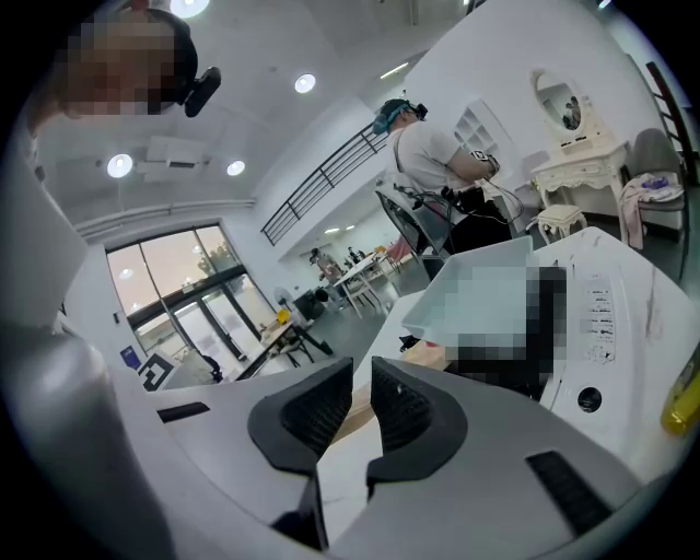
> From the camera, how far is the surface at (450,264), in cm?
The surface at (450,264) sits about 30.5 centimetres away.
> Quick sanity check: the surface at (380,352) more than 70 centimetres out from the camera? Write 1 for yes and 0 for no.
0
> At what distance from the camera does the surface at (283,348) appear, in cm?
Somewhere near 213.6 centimetres.
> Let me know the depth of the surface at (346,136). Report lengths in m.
It's roughly 3.405 metres from the lens.
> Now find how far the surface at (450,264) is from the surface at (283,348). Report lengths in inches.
Just about 95.6 inches.
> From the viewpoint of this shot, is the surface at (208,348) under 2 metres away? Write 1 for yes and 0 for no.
0
